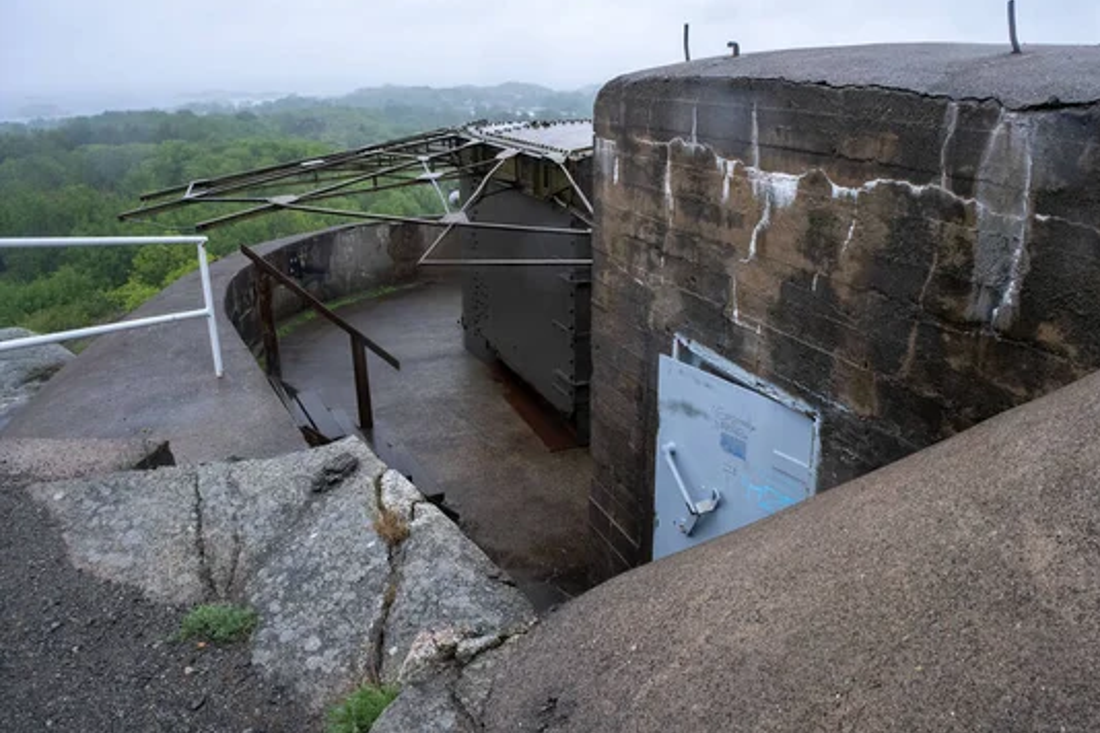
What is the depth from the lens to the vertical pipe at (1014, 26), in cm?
291.0
